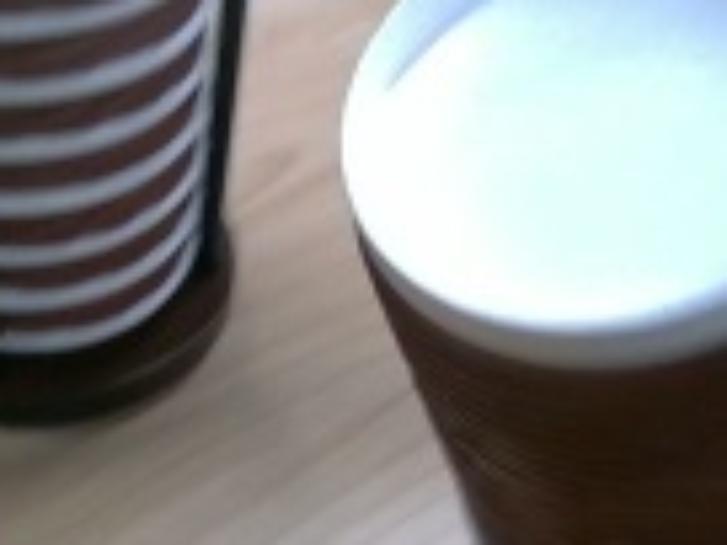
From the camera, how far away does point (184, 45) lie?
0.780 feet

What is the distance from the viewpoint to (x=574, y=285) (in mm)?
123

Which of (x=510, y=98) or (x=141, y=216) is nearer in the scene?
(x=510, y=98)

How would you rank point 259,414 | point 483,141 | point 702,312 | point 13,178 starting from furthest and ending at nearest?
point 259,414
point 13,178
point 483,141
point 702,312

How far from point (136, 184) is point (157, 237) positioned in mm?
22

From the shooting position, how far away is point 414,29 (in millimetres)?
143

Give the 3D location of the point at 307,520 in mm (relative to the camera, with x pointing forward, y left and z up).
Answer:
(264, 13, -57)

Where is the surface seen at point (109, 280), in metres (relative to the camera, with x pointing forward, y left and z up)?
(0.262, 0.058, -0.002)

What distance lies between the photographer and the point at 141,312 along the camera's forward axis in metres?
0.277

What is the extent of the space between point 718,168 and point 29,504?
182 millimetres

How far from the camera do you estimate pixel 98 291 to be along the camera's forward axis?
261 millimetres

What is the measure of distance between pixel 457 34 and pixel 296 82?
0.844ft

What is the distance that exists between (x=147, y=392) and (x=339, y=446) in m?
0.049

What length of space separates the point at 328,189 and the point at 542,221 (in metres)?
0.228

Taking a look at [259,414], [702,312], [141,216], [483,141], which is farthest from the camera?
[259,414]

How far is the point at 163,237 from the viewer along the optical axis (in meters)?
0.270

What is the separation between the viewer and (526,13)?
144mm

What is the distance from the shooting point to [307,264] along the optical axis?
1.078 feet

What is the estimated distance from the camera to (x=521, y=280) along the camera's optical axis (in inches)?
4.90

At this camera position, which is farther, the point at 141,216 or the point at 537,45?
the point at 141,216

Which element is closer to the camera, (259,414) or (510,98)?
(510,98)

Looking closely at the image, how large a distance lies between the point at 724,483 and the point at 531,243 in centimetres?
3.9

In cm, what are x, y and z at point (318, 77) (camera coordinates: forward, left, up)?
(40.0, 1.6, 6.7)
